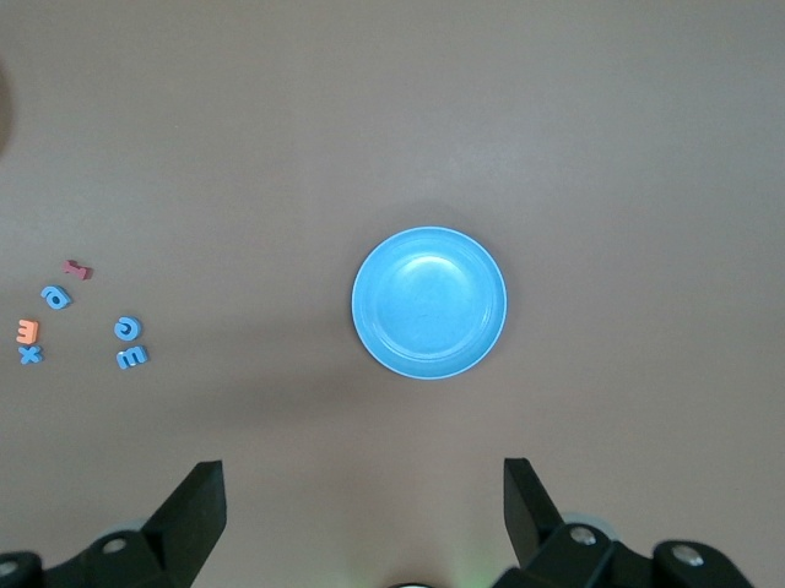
How wide does the blue plate at (429, 297) measure? In inches, please. Reply in plain English. The estimated width of the blue plate at (429, 297) is 7.7 inches.
Could you estimate how far the blue plate at (429, 297) is from the camera? In inches, please. Reply in plain English. The picture puts the blue plate at (429, 297) at a depth of 24.6 inches.
